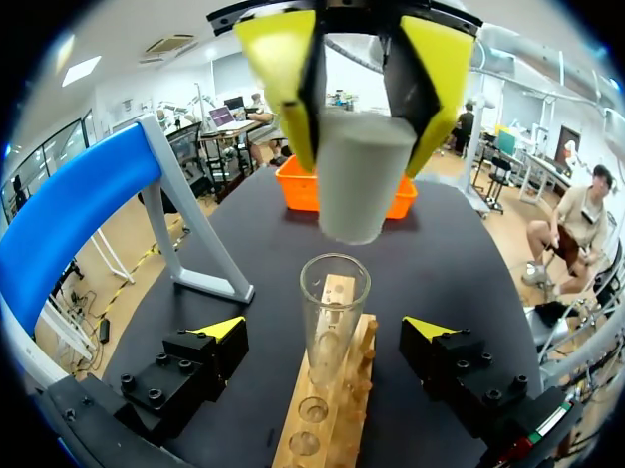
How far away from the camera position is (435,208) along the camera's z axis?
0.472 m

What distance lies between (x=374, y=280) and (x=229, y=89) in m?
6.355

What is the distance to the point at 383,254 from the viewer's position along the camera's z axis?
35.6 centimetres

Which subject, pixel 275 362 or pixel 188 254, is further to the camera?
pixel 188 254

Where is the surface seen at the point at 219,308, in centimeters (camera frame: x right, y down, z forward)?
(-14.0, 10.9, 28.2)

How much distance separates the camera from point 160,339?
0.230m

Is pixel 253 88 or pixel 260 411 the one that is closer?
pixel 260 411

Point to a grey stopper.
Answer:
[354,193]

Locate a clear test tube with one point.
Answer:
(335,304)

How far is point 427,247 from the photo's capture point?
0.363 meters

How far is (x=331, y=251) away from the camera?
1.206ft

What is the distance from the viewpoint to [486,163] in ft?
10.135

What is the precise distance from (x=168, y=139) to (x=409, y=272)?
1372 mm

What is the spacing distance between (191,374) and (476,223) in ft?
1.953

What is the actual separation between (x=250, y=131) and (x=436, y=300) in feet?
8.509

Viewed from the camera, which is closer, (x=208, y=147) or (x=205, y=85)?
(x=208, y=147)

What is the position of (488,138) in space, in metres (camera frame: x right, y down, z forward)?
(2.825, -1.605, 2.273)

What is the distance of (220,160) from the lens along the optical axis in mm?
1830

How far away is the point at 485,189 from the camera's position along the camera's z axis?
2.286 meters
